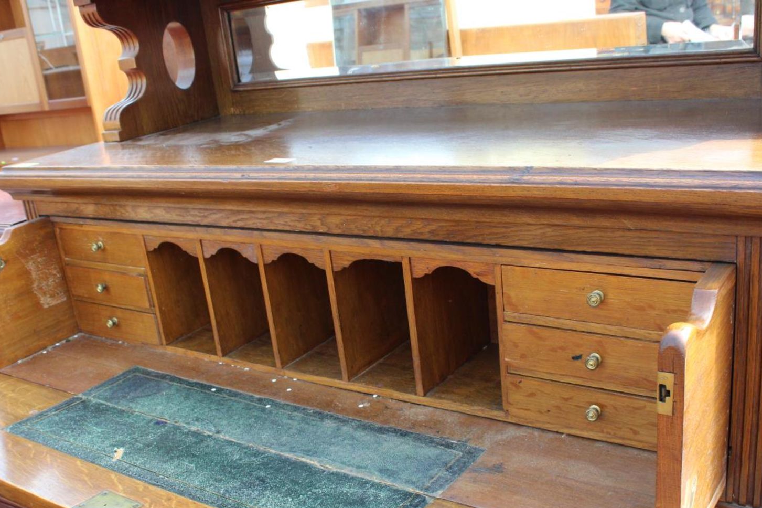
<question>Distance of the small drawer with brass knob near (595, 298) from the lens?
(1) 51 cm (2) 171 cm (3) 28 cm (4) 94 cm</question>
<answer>2</answer>
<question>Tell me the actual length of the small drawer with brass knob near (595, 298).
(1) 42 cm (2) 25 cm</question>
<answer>2</answer>
